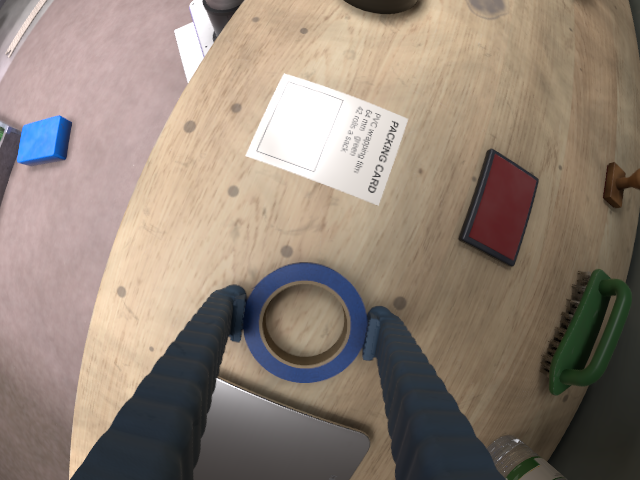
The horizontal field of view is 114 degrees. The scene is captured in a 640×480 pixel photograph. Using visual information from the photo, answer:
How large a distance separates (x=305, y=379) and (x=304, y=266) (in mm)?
106

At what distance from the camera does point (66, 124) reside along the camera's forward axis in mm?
1127

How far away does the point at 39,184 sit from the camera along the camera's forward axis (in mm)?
1157

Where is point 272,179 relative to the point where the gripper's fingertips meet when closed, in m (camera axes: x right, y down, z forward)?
(-0.032, -0.135, 0.014)

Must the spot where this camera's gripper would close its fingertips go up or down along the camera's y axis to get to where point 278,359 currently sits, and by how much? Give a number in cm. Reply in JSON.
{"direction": "down", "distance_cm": 3.2}

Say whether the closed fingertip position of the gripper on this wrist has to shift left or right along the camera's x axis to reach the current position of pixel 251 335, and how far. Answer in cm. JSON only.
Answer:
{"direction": "left", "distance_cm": 4.8}

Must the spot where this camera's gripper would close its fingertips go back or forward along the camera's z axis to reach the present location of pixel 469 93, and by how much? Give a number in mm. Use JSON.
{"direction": "forward", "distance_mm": 25}

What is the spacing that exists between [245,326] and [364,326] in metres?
0.107

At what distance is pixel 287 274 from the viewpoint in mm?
280

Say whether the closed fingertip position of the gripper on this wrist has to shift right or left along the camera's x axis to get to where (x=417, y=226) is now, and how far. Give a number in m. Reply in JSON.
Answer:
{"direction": "right", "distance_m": 0.111}

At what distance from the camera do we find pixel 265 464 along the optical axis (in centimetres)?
28.2

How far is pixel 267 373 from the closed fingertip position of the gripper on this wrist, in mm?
70

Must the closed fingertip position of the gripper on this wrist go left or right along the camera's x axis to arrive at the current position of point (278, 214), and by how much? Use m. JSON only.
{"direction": "left", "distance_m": 0.026}

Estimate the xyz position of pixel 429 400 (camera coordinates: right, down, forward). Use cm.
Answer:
(4.3, 6.4, 11.2)

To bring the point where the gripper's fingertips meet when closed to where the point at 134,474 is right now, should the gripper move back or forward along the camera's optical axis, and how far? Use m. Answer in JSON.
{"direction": "back", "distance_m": 0.245}

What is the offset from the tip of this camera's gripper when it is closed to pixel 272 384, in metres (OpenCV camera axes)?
(-0.034, 0.070, 0.009)

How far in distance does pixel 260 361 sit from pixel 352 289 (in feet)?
0.351

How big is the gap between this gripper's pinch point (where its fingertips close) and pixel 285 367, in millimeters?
46

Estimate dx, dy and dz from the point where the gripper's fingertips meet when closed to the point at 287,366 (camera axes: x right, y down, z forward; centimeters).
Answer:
(-1.6, 3.9, -1.5)

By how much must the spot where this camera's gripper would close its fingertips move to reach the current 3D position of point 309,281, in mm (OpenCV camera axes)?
(5, -40, -12)
